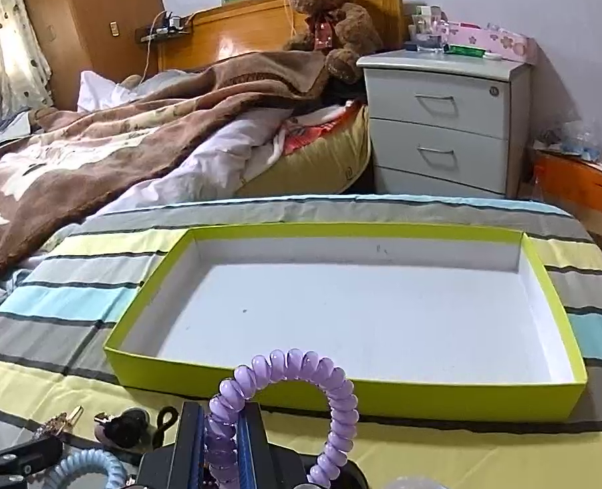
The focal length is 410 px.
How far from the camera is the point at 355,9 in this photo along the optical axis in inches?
44.14

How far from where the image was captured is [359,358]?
0.788ft

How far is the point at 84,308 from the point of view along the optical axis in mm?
314

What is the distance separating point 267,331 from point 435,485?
0.156 metres

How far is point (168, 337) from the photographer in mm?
269

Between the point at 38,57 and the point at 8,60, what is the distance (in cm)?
21.4

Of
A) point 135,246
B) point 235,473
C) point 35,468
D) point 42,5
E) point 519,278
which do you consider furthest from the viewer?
point 42,5

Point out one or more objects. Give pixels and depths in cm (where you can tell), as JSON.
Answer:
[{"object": "empty lime-green box", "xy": [453, 399], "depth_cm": 18.4}, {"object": "white nightstand", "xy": [443, 118], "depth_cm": 95.4}, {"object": "purple spiral hair tie", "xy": [286, 392]}]

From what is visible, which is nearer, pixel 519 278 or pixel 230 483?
pixel 230 483

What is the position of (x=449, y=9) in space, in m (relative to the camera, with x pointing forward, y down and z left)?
(1.181, -0.813, -0.544)

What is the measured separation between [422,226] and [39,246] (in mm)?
572

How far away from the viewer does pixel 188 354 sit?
10.00 inches

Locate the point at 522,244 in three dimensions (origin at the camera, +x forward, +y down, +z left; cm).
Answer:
(28.9, -0.7, -17.4)

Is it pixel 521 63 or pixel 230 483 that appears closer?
pixel 230 483

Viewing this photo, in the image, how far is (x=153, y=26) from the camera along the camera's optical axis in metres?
1.848

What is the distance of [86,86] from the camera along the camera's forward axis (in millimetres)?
1827

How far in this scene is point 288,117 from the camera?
3.500ft

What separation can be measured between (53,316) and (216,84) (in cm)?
114.0
